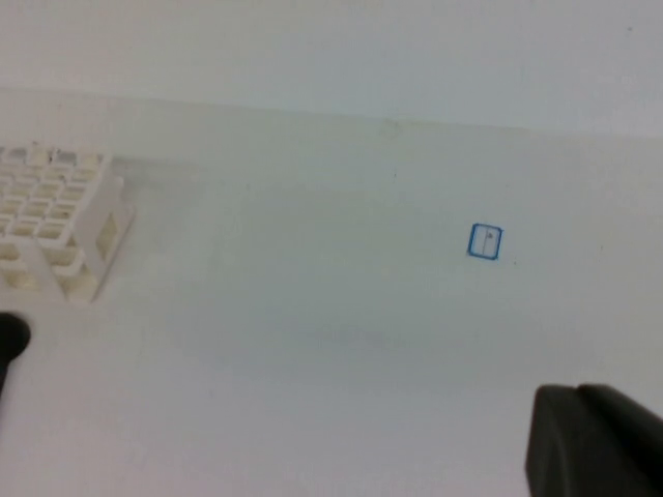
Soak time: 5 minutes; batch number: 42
The spot at pixel x=161, y=396 is how far from the camera in mm? Just the number.
=> 444
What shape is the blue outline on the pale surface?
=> It is roughly a rectangle with rounded corners.
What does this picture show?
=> It shows a mostly bare, pale surface with a white gridded rack at the left, a small blue-outlined item on the right, and dark shapes at the lower edges.
what is distance of the spot at pixel x=639, y=134 to the camera
Report lengths in mm. Just the number.
=> 657
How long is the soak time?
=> The soak time is 5 minutes.
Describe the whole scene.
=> A wide, pale surface stretches across the view and meets a lighter band along the top. A white rack with a grid of openings sits at the left edge, and a small item with a blue outline lies on the right. Dark parts, probably the gripper's, poke in at the lower left and lower right corners.
Which sits closer to the camera, the spot at pixel x=295, y=162 or the rack seen at x=62, y=233, in this frame?
=> rack seen at x=62, y=233
